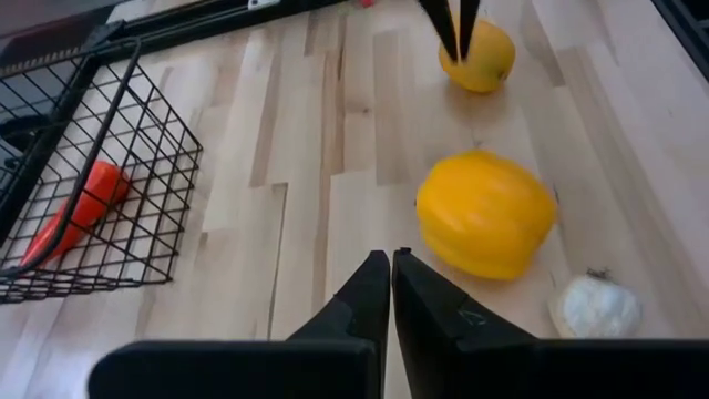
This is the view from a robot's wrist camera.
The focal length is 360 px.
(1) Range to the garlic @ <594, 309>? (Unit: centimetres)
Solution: 19.3 centimetres.
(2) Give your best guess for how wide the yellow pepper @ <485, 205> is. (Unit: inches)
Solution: 3.1 inches.
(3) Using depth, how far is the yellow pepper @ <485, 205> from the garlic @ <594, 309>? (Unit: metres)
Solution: 0.080 metres.
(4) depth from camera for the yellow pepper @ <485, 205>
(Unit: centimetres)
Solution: 21.0 centimetres.
